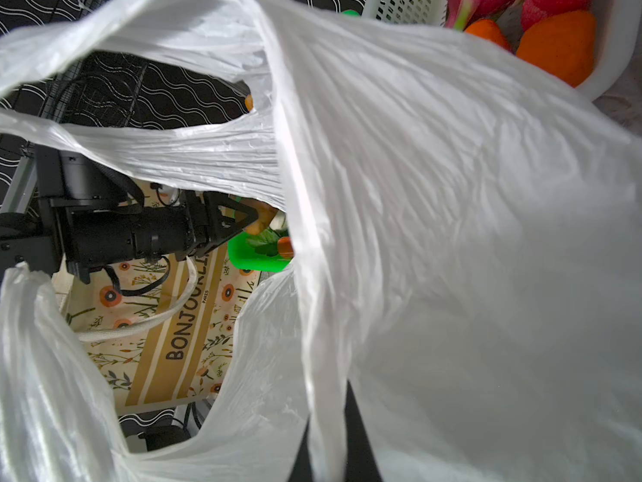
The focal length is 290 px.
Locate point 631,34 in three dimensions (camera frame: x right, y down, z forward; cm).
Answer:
(17.8, -11.0, 15.3)

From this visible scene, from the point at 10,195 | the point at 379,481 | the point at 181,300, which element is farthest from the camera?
the point at 10,195

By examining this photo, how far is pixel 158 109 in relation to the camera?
69.9cm

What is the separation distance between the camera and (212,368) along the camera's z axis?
0.560 meters

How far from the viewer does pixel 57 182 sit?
280 millimetres

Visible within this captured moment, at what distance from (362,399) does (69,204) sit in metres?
0.322

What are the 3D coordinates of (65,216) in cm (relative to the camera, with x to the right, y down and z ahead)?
(-24.8, -2.3, 29.3)

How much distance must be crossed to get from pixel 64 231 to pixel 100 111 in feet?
1.527

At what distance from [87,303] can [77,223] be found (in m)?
0.175

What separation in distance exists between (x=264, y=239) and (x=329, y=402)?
468 millimetres

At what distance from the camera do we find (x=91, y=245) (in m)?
0.304

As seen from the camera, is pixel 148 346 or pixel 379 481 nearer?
pixel 379 481

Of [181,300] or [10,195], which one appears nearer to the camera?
[181,300]

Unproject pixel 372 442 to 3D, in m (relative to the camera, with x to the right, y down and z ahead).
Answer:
(0.023, 0.082, 0.129)

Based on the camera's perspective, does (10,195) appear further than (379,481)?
Yes

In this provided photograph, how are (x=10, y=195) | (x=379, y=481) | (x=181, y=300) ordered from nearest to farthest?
(x=379, y=481) → (x=181, y=300) → (x=10, y=195)

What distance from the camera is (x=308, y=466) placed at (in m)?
0.063

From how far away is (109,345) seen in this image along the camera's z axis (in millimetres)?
450

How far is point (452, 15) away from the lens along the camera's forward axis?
0.297 m

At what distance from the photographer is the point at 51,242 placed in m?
0.279

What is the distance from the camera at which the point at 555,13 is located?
224mm

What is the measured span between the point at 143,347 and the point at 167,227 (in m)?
0.240

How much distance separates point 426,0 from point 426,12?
0.015 meters
